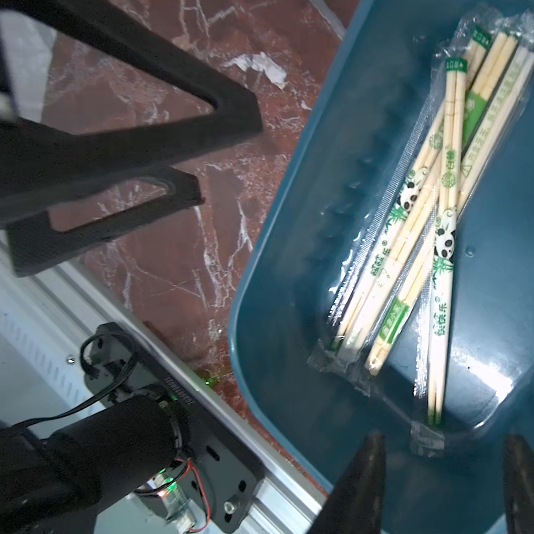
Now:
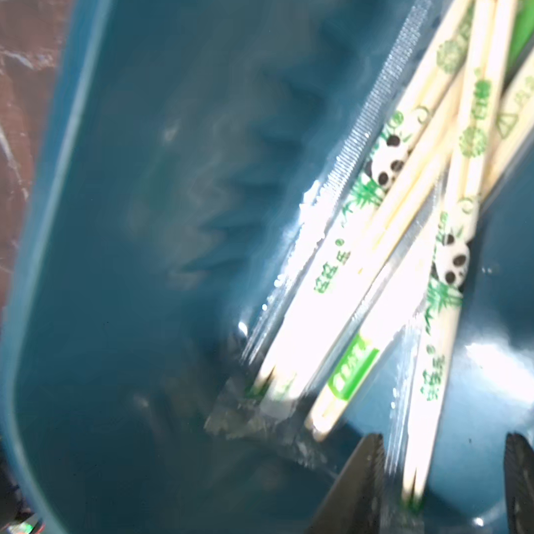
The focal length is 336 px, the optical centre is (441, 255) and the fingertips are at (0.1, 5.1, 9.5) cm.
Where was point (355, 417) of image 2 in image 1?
[395, 360]
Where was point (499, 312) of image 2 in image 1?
[475, 278]
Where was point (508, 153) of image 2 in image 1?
[469, 185]
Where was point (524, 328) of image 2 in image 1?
[489, 286]
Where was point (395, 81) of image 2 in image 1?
[410, 156]
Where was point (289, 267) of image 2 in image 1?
[356, 261]
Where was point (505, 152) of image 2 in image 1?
[467, 184]
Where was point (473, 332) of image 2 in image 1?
[462, 292]
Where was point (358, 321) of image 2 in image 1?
[396, 290]
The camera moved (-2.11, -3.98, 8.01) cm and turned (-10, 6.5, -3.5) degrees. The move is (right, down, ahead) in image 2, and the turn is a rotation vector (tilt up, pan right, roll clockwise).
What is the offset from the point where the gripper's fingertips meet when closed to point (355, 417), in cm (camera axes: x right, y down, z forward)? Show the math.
Same point in image 1: (395, 360)
Lens distortion: small
Corrected for the turn = (395, 360) rotated by (10, -6.5, 3.5) degrees = (353, 296)
Disparity in y = 296 − 417 = -121 px
Pixels from centre = 296 − 255 = 41 px
Depth = (focal length × move down − pixels from centre × move ahead) ÷ disparity = (336 × (-3.98) − 41 × 8.01) ÷ (-121) = (-1337.28 − 328.41) ÷ (-121) = -1665.69 ÷ (-121) = 13.8 cm
Right of the camera ≈ -3.5 cm
Down from the camera ≈ 6.2 cm
Offset = (right, down, depth) − fingertips = (-3.5, 6.2, 13.8) − (0.1, 5.1, 9.5) = (-3.6, 1.1, 4.3) cm
Is that point where the fingertips would close? no
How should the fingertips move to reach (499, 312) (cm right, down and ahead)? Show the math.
Same point in image 1: (475, 278)
Lens distortion: small
Corrected for the turn = (475, 278) rotated by (10, -6.5, 3.5) degrees = (437, 220)
Disparity in y = 220 − 312 = -92 px
Pixels from centre = 220 − 255 = -35 px
Depth = (focal length × move down − pixels from centre × move ahead) ÷ disparity = (336 × (-3.98) − (-35) × 8.01) ÷ (-92) = (-1337.28 − (-280.35)) ÷ (-92) = -1056.93 ÷ (-92) = 11.5 cm
Right of the camera ≈ 2.0 cm
Down from the camera ≈ 1.8 cm
Offset = (right, down, depth) − fingertips = (2.0, 1.8, 11.5) − (0.1, 5.1, 9.5) = (1.9, -3.3, 2.0) cm
Is that point where the fingertips would close? no
